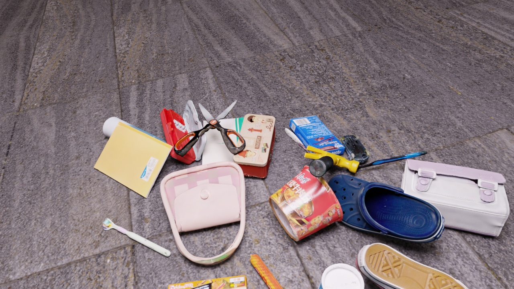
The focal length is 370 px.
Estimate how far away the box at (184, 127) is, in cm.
102.3
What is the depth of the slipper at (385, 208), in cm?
74.9
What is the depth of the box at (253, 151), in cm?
95.9
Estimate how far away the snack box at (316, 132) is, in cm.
99.7
